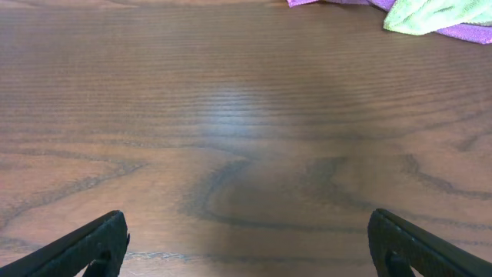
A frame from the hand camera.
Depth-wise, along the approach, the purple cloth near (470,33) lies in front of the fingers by 8.3 in.
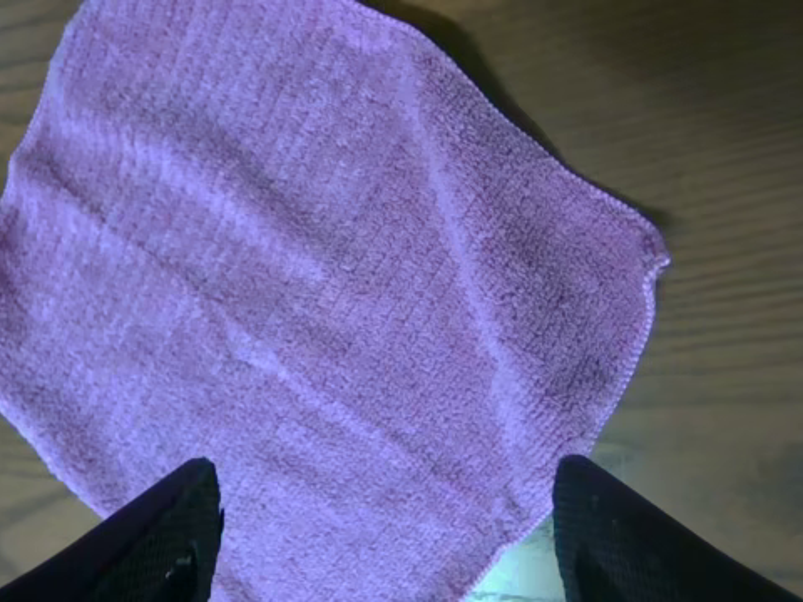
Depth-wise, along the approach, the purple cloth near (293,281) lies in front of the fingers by 6.1 in.
